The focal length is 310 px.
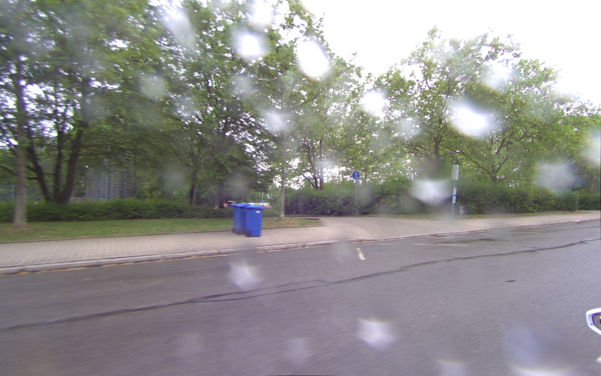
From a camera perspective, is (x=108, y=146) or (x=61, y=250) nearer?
(x=61, y=250)

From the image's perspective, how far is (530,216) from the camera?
19.9 meters

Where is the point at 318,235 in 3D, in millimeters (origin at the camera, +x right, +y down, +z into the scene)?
(542, 1517, 10890)

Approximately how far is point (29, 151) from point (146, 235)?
6.84 m

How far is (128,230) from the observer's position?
1037 centimetres

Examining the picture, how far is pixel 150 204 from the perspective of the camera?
14569 mm

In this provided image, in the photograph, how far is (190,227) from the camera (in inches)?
453

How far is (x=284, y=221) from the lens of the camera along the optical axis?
1365 centimetres

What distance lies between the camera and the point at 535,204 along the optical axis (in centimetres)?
2830

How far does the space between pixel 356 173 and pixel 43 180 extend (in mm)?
16724

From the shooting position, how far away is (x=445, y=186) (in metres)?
22.9

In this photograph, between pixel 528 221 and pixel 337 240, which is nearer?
pixel 337 240

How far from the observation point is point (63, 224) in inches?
420

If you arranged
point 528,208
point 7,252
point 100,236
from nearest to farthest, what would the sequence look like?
point 7,252 < point 100,236 < point 528,208

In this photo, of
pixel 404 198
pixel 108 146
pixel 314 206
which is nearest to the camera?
pixel 108 146

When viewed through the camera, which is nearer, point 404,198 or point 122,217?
point 122,217

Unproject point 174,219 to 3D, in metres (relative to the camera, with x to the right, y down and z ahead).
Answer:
(-5.42, 1.19, 13.00)

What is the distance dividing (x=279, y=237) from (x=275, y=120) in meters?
6.90

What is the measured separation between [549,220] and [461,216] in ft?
18.1

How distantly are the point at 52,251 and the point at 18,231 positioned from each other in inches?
123

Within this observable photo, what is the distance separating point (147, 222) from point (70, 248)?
4.31 metres

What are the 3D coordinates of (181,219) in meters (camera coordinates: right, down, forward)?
(-5.19, 1.21, 13.14)

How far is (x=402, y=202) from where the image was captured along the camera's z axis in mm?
21190
